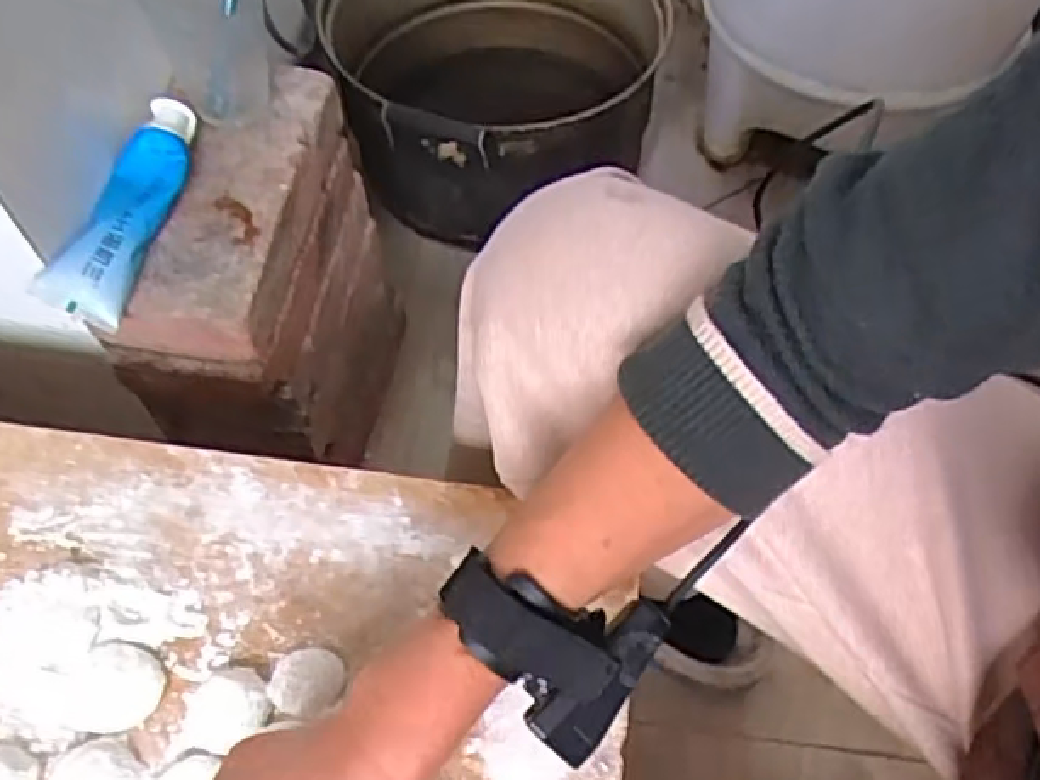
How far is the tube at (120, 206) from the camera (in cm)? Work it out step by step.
Edge pixels: (179, 100), (71, 314)
Actual size ≈ 15.5 cm
Apparent size = √((179 − 71)² + (314 − 100)²) = 240 px
Focal length ≈ 950 px
Distance from the camera = focal length × actual size / apparent size = 950 × 15.5 / 240 = 61.4 cm
